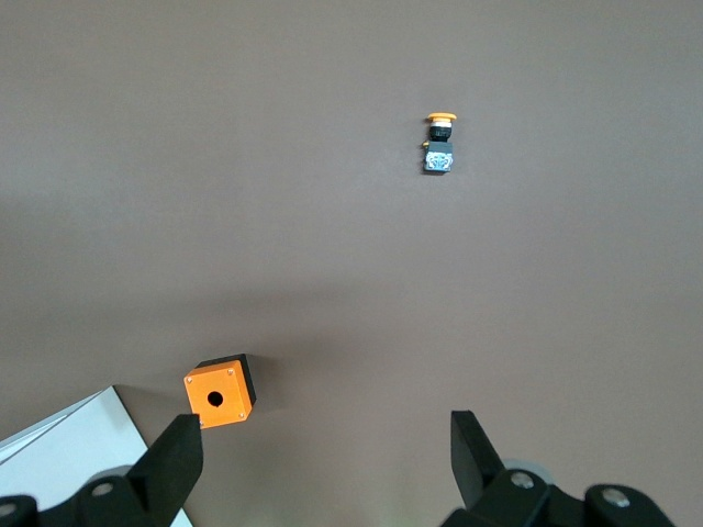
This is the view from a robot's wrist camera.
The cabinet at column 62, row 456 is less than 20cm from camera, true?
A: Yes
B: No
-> B: No
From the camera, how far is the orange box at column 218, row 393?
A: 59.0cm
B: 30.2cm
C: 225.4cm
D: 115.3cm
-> A: 59.0cm
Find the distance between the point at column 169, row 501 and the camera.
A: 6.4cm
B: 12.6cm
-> B: 12.6cm
